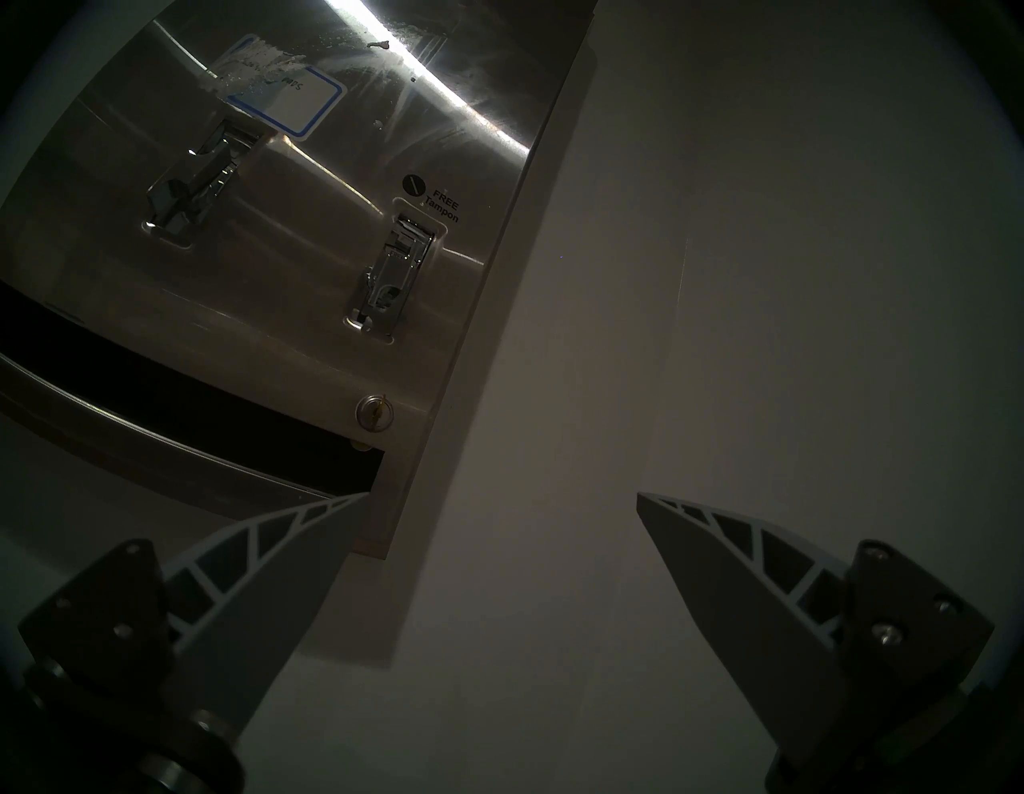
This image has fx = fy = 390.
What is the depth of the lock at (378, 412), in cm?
22.0
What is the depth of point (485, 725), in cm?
30.5
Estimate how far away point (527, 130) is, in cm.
30.7
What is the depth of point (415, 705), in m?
0.279
